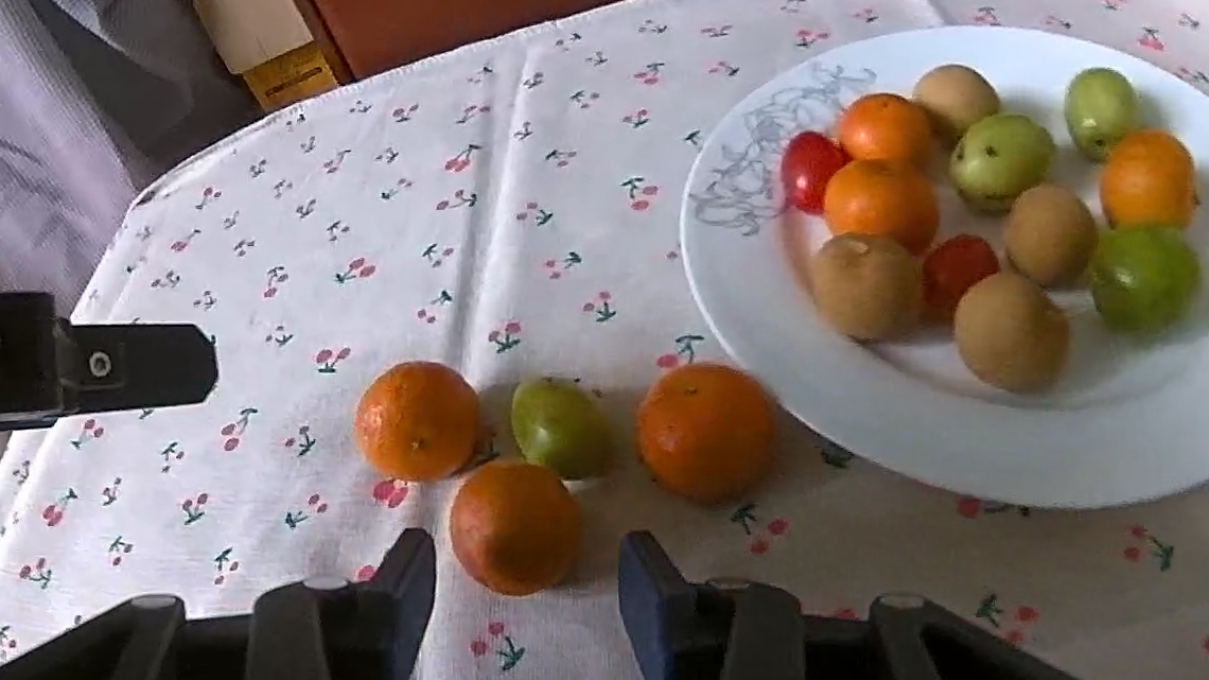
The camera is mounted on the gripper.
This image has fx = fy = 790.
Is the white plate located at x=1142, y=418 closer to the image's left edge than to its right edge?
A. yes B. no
B. no

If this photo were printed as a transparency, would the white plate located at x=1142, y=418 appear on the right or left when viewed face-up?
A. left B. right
B. right

